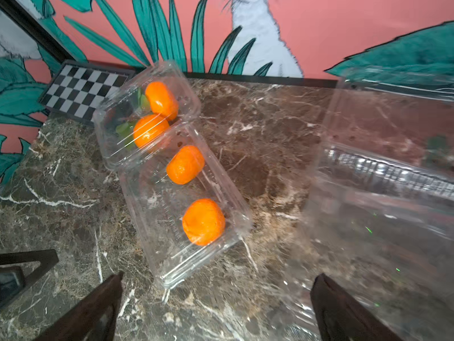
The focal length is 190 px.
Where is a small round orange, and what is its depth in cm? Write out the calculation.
Position in the image: (203, 220)
Edges: (191, 204), (215, 240)
Apparent span = √((215 - 191)² + (240 - 204)²) = 43 px
Actual span ≈ 5.3 cm
Depth = focal length · actual span / apparent span = 190 · 5.3 / 43 = 23.4 cm
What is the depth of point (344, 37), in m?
0.261
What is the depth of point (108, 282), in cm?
8.4
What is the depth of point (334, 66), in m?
0.300
